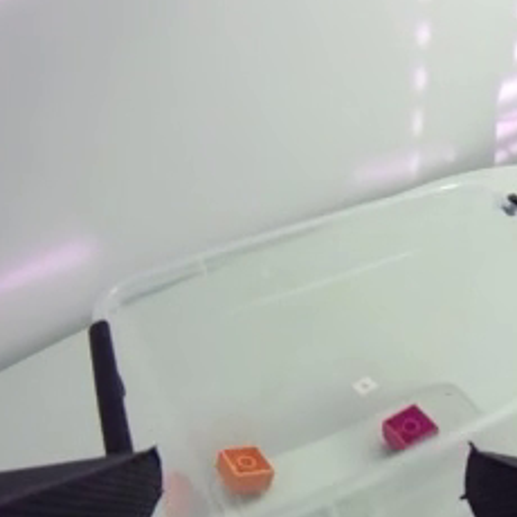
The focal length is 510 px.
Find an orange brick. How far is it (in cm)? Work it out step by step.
Location: (246, 470)
Edge pixels: (216, 469), (273, 469)
Span in pixels = 273 - 216 = 57 px
Physical span ≈ 4.2 cm
Distance = focal length · physical span / span in pixels = 510 · 4.2 / 57 = 37.6 cm
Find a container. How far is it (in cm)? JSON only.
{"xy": [419, 302], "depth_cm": 36.8}
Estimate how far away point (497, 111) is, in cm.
79.0
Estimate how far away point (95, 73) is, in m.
0.426
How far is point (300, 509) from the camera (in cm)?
16.8
